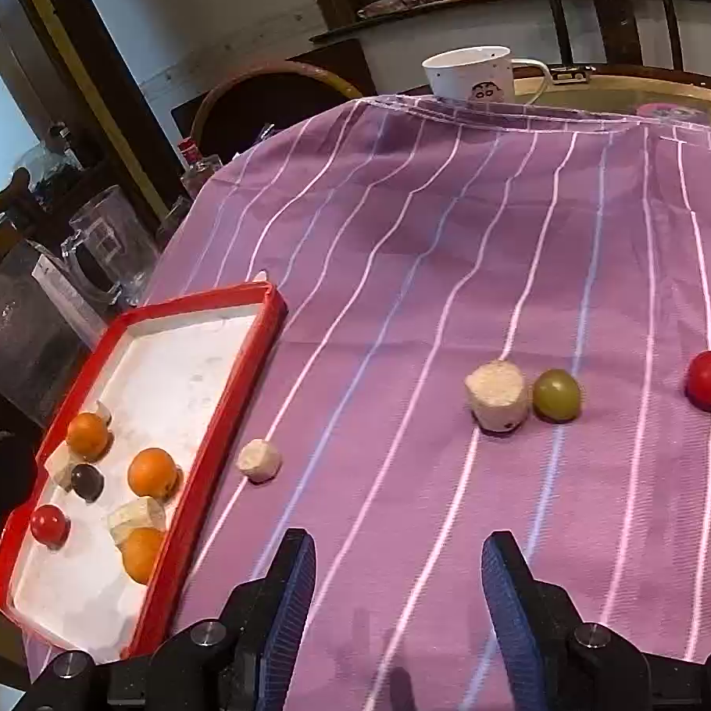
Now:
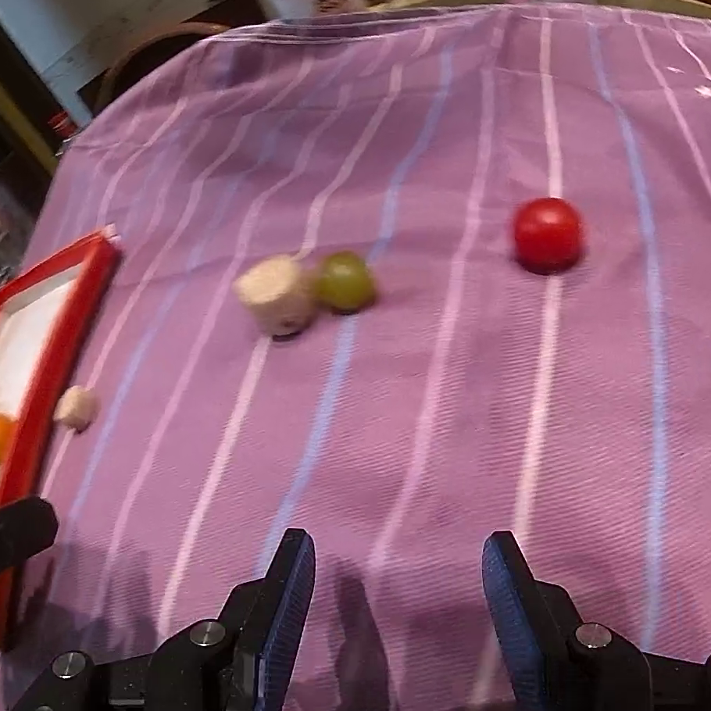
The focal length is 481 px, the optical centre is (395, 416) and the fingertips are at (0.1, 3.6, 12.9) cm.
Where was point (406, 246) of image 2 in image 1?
[600, 368]
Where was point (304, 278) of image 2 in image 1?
[526, 388]
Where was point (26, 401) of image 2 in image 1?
[203, 443]
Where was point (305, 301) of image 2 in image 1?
[524, 408]
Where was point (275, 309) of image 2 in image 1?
[503, 412]
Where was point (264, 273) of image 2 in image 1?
[488, 376]
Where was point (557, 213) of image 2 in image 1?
out of view
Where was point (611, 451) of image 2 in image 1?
out of view
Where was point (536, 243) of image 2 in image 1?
[710, 390]
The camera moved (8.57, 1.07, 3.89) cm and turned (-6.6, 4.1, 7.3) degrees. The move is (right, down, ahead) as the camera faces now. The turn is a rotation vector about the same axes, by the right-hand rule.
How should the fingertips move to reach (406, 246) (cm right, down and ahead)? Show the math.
Same point in image 1: (600, 368)
Lens distortion: too large to triangulate
Depth ≈ 21.8 cm
Right of the camera ≈ 0.5 cm
Down from the camera ≈ -8.1 cm
From the fingertips = (right, down, depth) − fingertips = (0.5, -8.1, 21.8) − (0.1, 3.6, 12.9) = (0.4, -11.7, 8.9) cm
Between the fingers? no
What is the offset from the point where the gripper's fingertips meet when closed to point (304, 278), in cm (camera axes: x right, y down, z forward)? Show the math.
Same point in image 1: (526, 388)
Lens distortion: small
With the camera's turn undone = (526, 388) rotated by (6.6, -4.1, -7.3) degrees = (483, 319)
Shift in x = 483 − 304 = 179 px
Pixels from centre = 483 − 395 = 88 px
Depth = (focal length × move right − pixels from centre × move ahead) ÷ shift = (481 × 8.57 − 88 × 3.89) ÷ 179 = (4122.17 − 342.32) ÷ 179 = 3779.85 ÷ 179 = 21.1 cm
Right of the camera ≈ -4.2 cm
Down from the camera ≈ -6.3 cm
From the fingertips = (right, down, depth) − fingertips = (-4.2, -6.3, 21.1) − (0.1, 3.6, 12.9) = (-4.3, -9.9, 8.2) cm
Between the fingers? no
